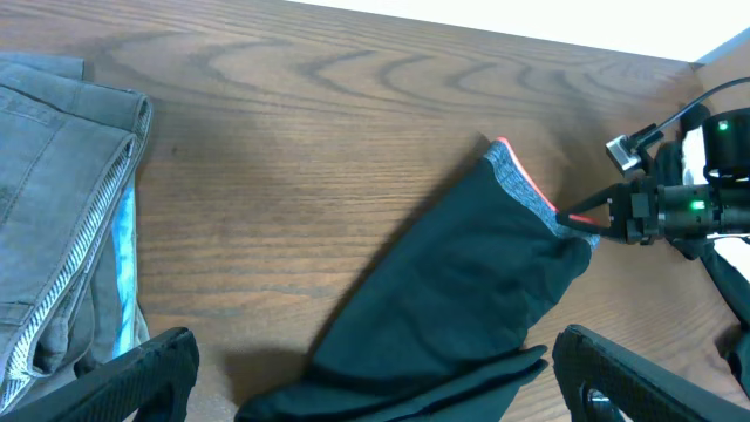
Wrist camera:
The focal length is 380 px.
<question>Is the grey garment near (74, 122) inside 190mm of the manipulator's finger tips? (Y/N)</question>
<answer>N.</answer>
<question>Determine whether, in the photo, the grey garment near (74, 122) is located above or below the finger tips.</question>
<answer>Above.</answer>
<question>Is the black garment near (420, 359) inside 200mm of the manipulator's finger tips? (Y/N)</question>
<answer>N.</answer>
